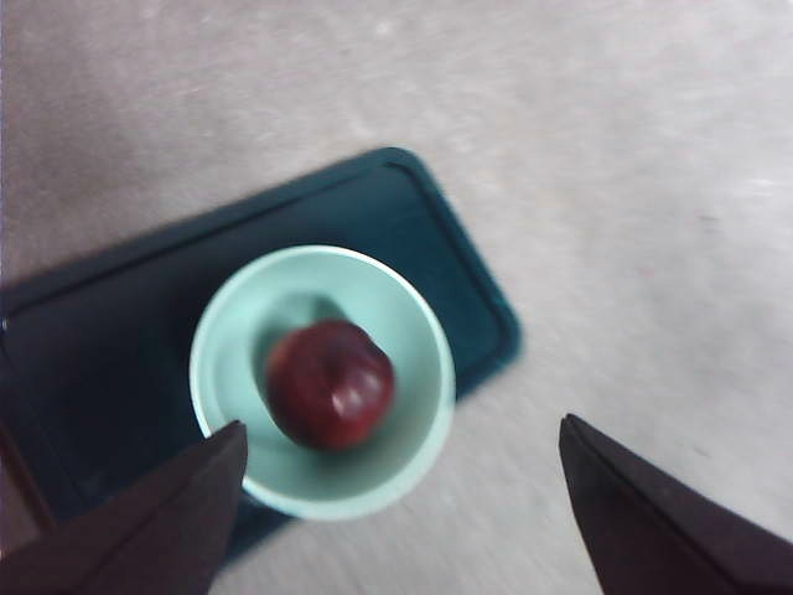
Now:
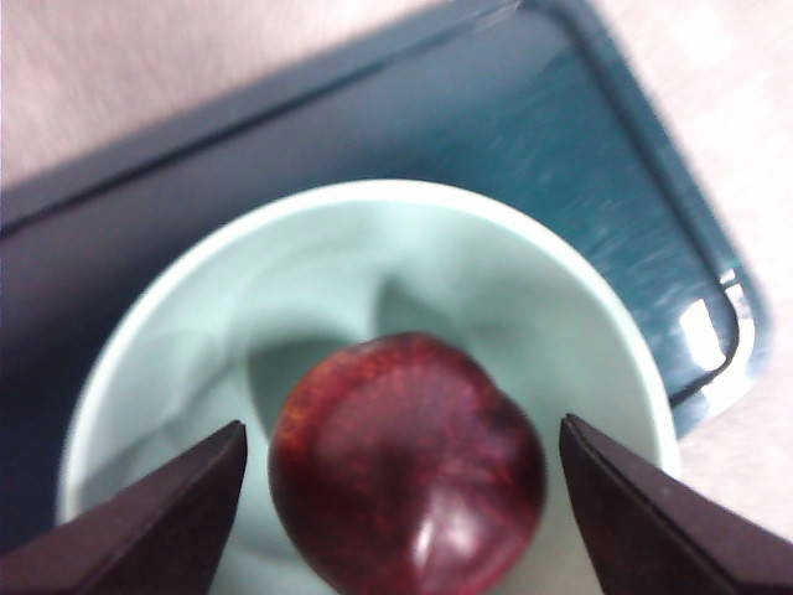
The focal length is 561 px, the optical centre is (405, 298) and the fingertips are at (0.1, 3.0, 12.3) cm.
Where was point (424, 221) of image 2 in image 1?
[337, 266]
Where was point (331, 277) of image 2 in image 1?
[292, 295]
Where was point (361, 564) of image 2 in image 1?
[312, 410]
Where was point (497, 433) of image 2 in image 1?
[373, 355]
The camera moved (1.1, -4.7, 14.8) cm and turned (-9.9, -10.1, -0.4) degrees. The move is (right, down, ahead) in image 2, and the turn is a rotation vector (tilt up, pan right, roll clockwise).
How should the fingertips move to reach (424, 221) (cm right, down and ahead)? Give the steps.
Match in image 1: (337, 266)
Lens distortion: small
With the camera's turn undone = (337, 266) rotated by (9.9, 10.1, 0.4) degrees = (437, 167)
Shift in y = 167 - 221 = -54 px
Pixels from centre = 167 - 298 = -131 px
Depth = (focal length * move down - pixels from centre * move ahead) / shift = (561 * (-4.7) - (-131) * 14.8) / (-54) = (-2636.7 - (-1938.8)) / (-54) = -697.9 / (-54) = 12.9 cm
Right of the camera = (x - centre x) * depth / focal length = (424 - 405) * 12.9 / 561 = 0.4 cm
Down from the camera = (y - centre y) * depth / focal length = (221 - 298) * 12.9 / 561 = -1.8 cm
Offset = (right, down, depth) - fingertips = (0.4, -1.8, 12.9) - (0.1, 3.0, 12.3) = (0.3, -4.8, 0.6) cm
Between the fingers? no
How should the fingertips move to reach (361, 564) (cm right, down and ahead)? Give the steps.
Match in image 1: (312, 410)
Lens distortion: small
With the camera's turn undone = (312, 410) rotated by (9.9, 10.1, 0.4) degrees = (412, 310)
Shift in y = 310 - 564 = -254 px
Pixels from centre = 310 - 298 = 12 px
Depth = (focal length * move down - pixels from centre * move ahead) / shift = (561 * (-4.7) - 12 * 14.8) / (-254) = (-2636.7 - 177.6) / (-254) = -2814.3 / (-254) = 11.1 cm
Right of the camera = (x - centre x) * depth / focal length = (361 - 405) * 11.1 / 561 = -0.9 cm
Down from the camera = (y - centre y) * depth / focal length = (564 - 298) * 11.1 / 561 = 5.3 cm
Offset = (right, down, depth) - fingertips = (-0.9, 5.3, 11.1) - (0.1, 3.0, 12.3) = (-1.0, 2.3, -1.2) cm
Between the fingers? maybe
